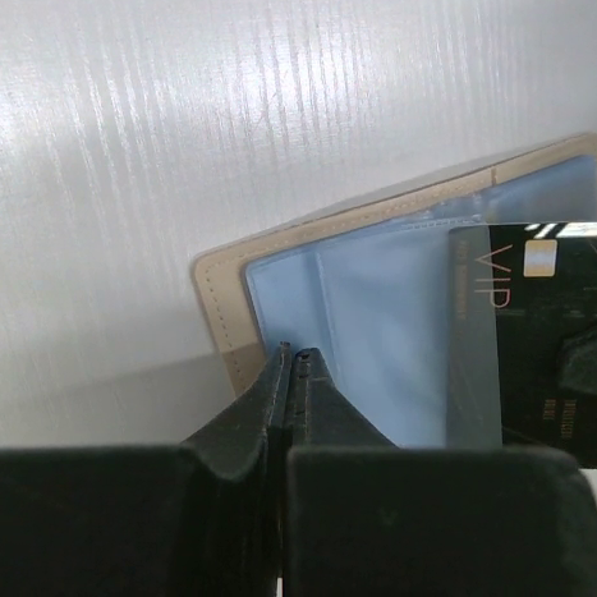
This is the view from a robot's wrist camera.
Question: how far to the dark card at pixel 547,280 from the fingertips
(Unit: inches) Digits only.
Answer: 3.1

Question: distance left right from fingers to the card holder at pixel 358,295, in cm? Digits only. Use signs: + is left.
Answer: -1.8

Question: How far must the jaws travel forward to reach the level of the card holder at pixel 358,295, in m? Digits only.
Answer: 0.021

